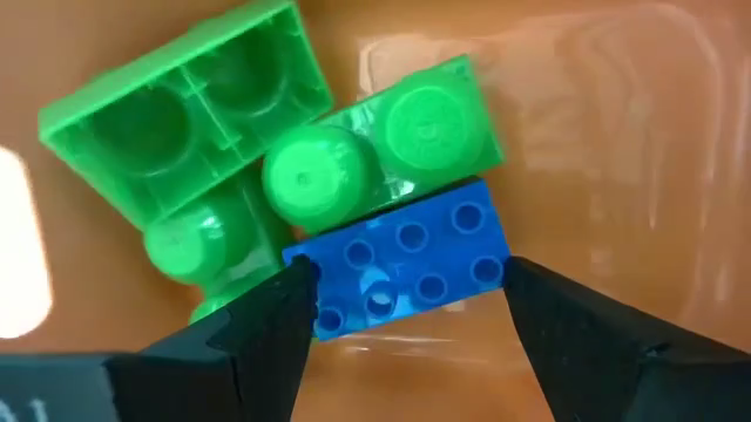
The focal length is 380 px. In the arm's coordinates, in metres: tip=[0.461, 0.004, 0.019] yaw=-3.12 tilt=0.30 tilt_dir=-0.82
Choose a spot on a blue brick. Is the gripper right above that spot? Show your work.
Blue brick: pixel (404, 264)
Going straight down, the gripper lands at: (414, 281)
Error right in the image: about -0.002 m
Error up in the image: about 0.007 m
Image right, in the arm's axes = (cos(yaw), sin(yaw)) = (cos(-3.12), sin(-3.12)) = (-1.000, -0.022)
Image up, in the arm's axes = (-sin(yaw), cos(yaw)) = (0.022, -1.000)
Move = error right * image right + error up * image up = -0.002 * (-1.000, -0.022) + 0.007 * (0.022, -1.000) = (0.002, -0.007) m
New position = tip + move = (0.461, 0.004) + (0.002, -0.007) = (0.463, -0.003) m
Length of the move = sqrt(0.002^2 + (-0.007)^2) = 0.007 m
Lined up (within 0.02 m)? 0.007 < 0.02, so yes
